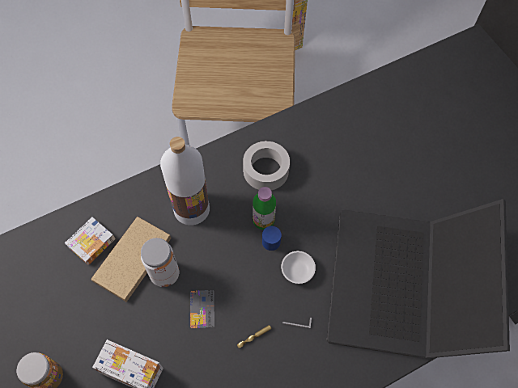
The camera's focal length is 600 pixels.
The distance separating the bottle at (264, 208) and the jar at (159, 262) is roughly 0.3m.
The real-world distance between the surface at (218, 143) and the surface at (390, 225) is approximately 0.5m.
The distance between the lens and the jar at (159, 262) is 1.3m.
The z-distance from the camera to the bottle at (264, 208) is 1.3m.
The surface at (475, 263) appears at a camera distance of 1.3m.
